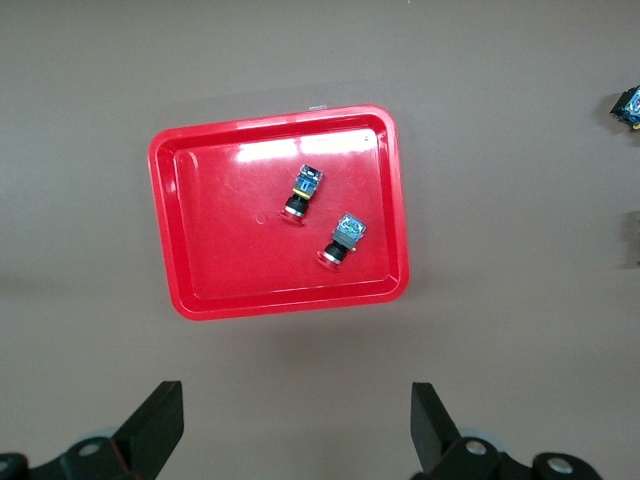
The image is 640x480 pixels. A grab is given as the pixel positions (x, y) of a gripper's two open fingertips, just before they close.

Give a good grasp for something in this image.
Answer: [[326, 228], [362, 248]]

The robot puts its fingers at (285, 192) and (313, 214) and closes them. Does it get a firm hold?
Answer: Yes

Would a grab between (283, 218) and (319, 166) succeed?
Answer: Yes

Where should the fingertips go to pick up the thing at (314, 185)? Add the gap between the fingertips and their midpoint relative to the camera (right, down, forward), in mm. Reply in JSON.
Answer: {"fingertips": [[286, 187], [318, 202]], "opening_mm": 49, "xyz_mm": [-28, -68, 533]}

